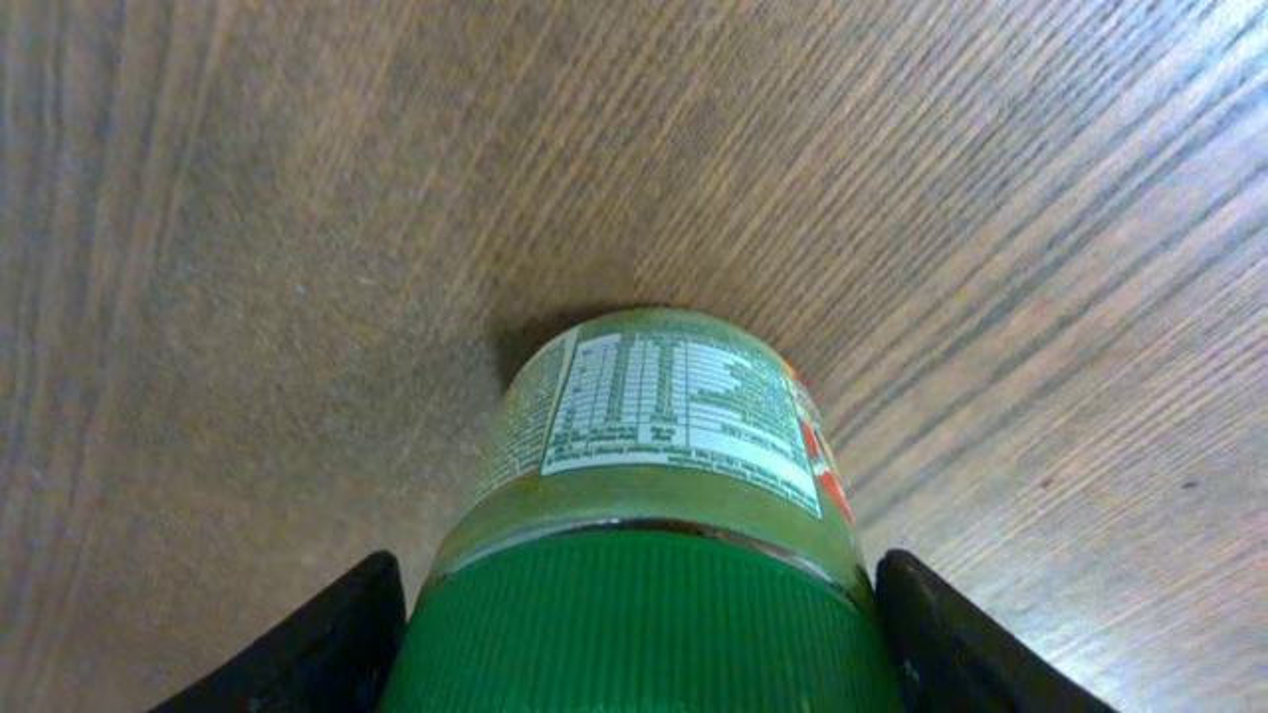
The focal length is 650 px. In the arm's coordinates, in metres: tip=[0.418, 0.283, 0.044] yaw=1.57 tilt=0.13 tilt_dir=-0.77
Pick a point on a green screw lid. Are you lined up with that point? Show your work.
Green screw lid: at (634, 624)
Going straight down, the gripper lands at: (649, 406)
Error right in the picture: about 0.003 m
Error up in the picture: about 0.022 m (measured parallel to the ground, though from here the point appears below the landing spot)
Picture right, in the arm's axes = (cos(yaw), sin(yaw)) = (cos(1.57), sin(1.57)) = (0.001, 1.000)
Picture up, in the arm's axes = (-sin(yaw), cos(yaw)) = (-1.000, 0.001)
Move = error right * picture right + error up * picture up = 0.003 * (0.001, 1.000) + 0.022 * (-1.000, 0.001) = (-0.022, 0.003) m
Goal = tip + move = (0.418, 0.283) + (-0.022, 0.003) = (0.396, 0.286) m
Distance to move = sqrt((-0.022)^2 + 0.003^2) = 0.022 m
Lined up (within 0.02 m)? 0.022 >= 0.02, so no
